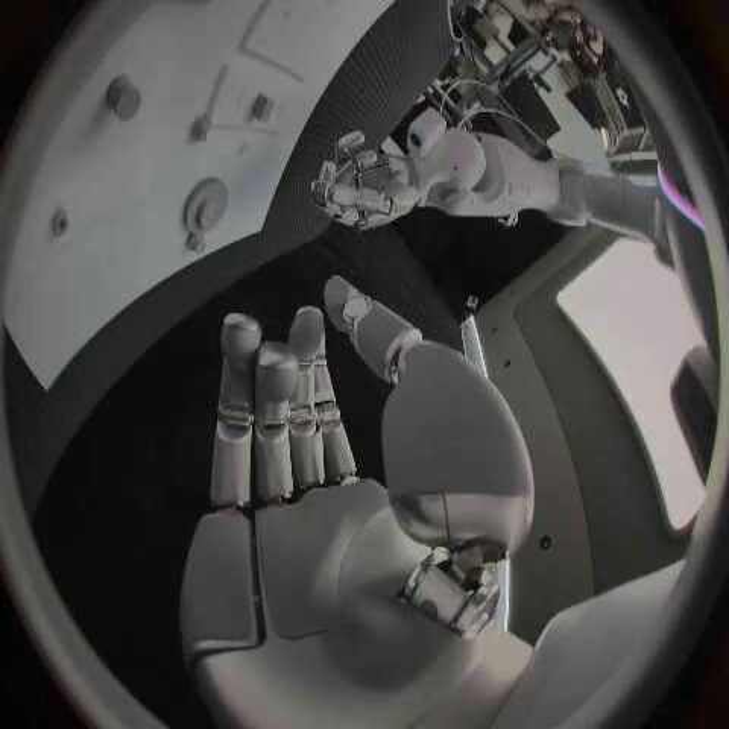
measured depth of the point at (312, 140): 26.2 cm.
the point at (283, 167) distance from lens: 25.5 cm.
the point at (204, 283) minus the point at (195, 230) depth: 10.5 cm.
the point at (198, 266) distance from lens: 23.7 cm.
true distance the point at (283, 167) to the point at (198, 266): 18.1 cm.
the point at (315, 138) depth: 26.5 cm.
the point at (252, 189) z-depth: 23.3 cm.
